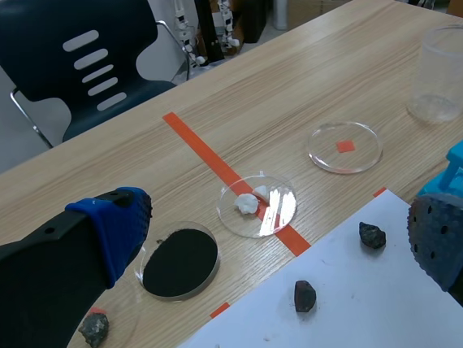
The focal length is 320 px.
straight-line distance the white paper sheet at [383, 329] to the small black rock at [373, 236]:
82 millimeters
the small black rock at [373, 236] physical width:
23 millimeters
